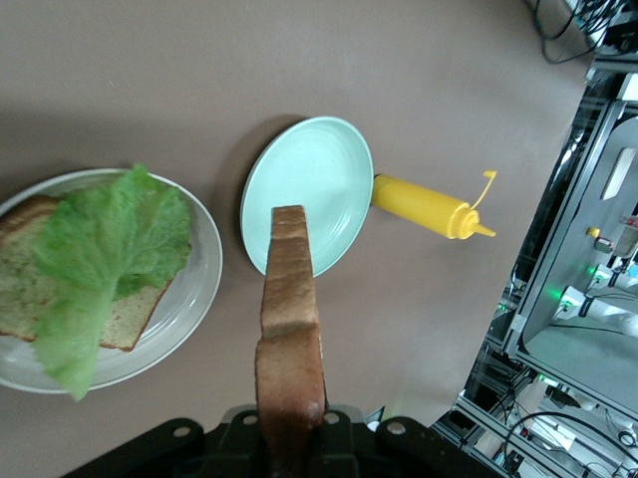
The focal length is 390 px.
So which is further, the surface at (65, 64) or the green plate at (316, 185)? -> I think the green plate at (316, 185).
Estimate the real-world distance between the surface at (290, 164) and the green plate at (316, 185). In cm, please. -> That's roughly 5.5 cm.
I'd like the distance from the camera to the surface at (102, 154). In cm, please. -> Approximately 30.6 cm.
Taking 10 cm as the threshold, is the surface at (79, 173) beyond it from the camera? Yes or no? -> yes
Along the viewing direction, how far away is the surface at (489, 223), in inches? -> Estimated at 39.0 in.
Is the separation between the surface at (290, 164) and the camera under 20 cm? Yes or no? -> no
